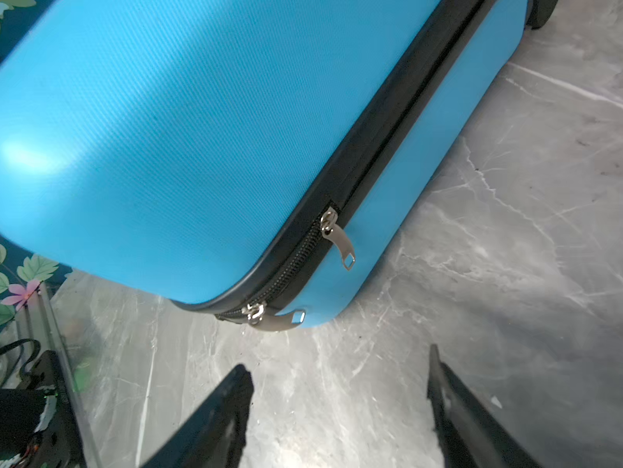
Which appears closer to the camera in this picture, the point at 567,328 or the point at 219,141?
the point at 219,141

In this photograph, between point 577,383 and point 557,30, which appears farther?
point 557,30

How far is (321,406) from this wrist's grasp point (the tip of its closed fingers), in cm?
12.5

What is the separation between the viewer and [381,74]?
0.408 feet

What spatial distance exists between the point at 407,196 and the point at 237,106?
14.6 centimetres

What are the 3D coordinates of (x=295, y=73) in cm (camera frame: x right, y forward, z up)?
(-0.6, 10.1, 5.8)

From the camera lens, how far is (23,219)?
0.290ft

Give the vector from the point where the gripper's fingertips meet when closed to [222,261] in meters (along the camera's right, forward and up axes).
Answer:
(-0.046, 0.024, 0.037)

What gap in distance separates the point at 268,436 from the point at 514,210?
0.248 meters

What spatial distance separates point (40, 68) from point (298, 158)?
0.081m

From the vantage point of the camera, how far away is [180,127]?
0.088 metres

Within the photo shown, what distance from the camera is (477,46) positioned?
6.60 inches

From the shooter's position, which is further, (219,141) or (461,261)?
(461,261)

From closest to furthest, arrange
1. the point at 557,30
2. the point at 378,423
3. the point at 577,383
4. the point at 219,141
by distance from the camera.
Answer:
1. the point at 219,141
2. the point at 577,383
3. the point at 378,423
4. the point at 557,30

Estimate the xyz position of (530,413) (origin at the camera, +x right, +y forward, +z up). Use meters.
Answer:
(0.123, 0.138, -0.094)

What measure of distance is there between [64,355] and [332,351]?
416 mm

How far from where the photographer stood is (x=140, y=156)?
0.087m

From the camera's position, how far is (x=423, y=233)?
0.705ft

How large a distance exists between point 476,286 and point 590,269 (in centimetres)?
6.6

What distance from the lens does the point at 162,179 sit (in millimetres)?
92

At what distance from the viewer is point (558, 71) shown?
0.706ft

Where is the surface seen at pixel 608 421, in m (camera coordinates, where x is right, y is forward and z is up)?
(0.151, 0.122, -0.090)

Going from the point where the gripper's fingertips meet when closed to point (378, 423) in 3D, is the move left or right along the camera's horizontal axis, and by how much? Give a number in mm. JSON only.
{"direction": "right", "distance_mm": 37}

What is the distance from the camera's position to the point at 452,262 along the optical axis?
19.4 centimetres

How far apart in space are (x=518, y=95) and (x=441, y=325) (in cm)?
21.3

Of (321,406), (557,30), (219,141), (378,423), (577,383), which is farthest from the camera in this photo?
(557,30)

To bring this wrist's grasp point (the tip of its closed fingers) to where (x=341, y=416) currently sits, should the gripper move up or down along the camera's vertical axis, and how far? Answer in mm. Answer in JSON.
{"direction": "down", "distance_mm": 73}
